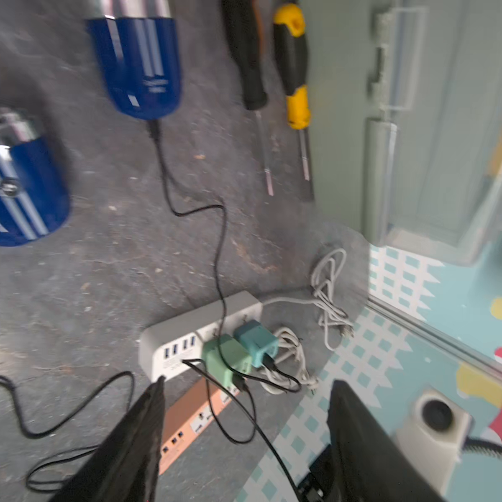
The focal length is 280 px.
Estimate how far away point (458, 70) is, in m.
0.210
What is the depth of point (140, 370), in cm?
30.8
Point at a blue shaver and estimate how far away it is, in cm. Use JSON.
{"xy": [131, 26], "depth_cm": 16.4}
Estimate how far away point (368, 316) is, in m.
0.924
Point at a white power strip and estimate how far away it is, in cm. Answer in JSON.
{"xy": [173, 340], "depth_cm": 28.5}
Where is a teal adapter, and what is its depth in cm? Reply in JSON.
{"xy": [260, 342], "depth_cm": 33.8}
